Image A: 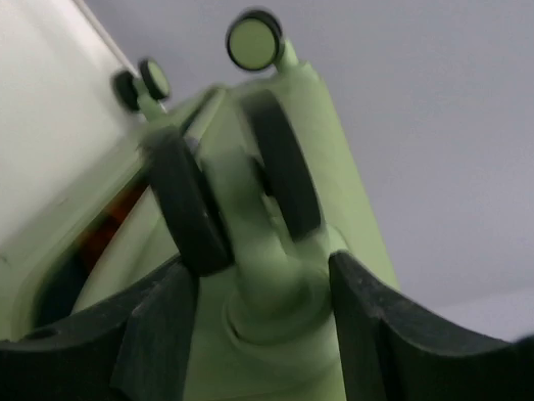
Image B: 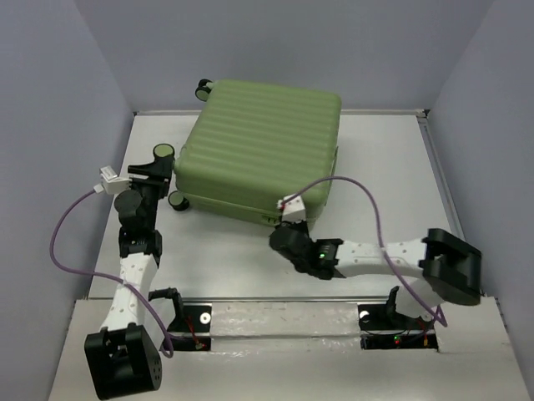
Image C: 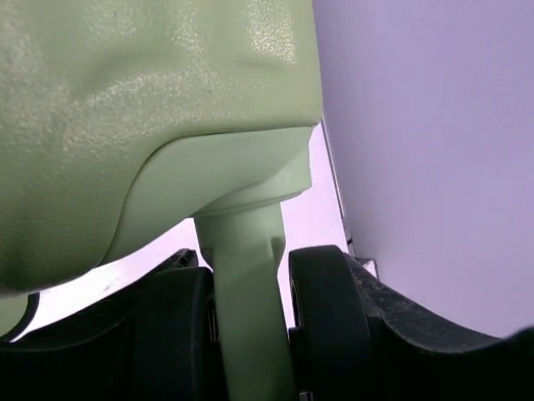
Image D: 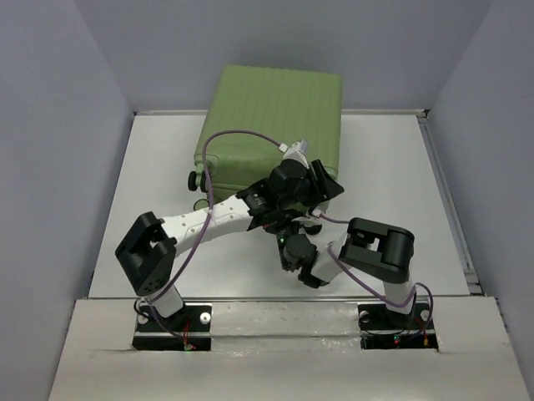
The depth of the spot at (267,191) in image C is 10 centimetres.
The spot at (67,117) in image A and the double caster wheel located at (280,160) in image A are 35 centimetres apart.
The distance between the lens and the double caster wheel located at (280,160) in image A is 12 centimetres.
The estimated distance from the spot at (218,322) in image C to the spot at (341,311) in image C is 3 centimetres.
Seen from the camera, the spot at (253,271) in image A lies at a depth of 14 centimetres.
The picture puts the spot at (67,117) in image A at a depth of 40 centimetres.
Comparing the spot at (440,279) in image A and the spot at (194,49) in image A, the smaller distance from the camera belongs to the spot at (194,49) in image A.
